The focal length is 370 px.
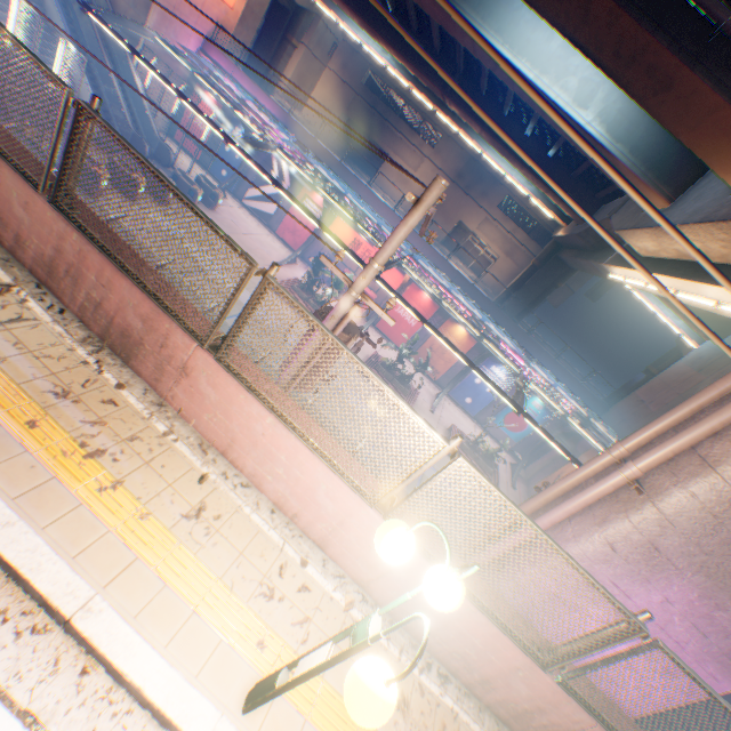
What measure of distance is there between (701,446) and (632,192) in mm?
4611

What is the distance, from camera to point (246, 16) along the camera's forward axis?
97.4ft

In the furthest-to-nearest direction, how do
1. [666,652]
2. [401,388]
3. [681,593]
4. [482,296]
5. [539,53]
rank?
[482,296] → [401,388] → [539,53] → [681,593] → [666,652]

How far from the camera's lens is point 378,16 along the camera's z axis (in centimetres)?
2127

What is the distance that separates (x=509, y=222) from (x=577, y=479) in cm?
4164

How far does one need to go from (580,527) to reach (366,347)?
1974 centimetres

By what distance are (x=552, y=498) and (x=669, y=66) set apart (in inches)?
313

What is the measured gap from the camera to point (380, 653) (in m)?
4.05

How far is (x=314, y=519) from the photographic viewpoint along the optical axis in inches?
170

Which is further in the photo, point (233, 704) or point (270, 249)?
point (270, 249)

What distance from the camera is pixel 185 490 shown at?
3.93 meters

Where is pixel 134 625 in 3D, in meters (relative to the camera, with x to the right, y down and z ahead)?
(-1.85, 2.08, 2.92)

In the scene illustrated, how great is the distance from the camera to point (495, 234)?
4222cm

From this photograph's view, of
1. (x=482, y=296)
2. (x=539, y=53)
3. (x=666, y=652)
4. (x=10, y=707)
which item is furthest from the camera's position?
(x=482, y=296)

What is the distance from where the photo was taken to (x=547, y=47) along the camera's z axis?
10906 mm

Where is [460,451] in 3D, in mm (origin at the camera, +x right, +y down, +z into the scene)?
(5578, 5043, 21375)

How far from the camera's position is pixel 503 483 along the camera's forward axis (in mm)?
23484

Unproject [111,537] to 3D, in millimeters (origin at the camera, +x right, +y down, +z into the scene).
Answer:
(-2245, 1518, 3229)

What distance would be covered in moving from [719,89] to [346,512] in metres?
9.22

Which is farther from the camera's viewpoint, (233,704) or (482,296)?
(482,296)

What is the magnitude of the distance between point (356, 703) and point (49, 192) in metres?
5.76

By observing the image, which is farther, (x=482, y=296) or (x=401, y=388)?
(x=482, y=296)

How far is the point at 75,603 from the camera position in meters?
2.80
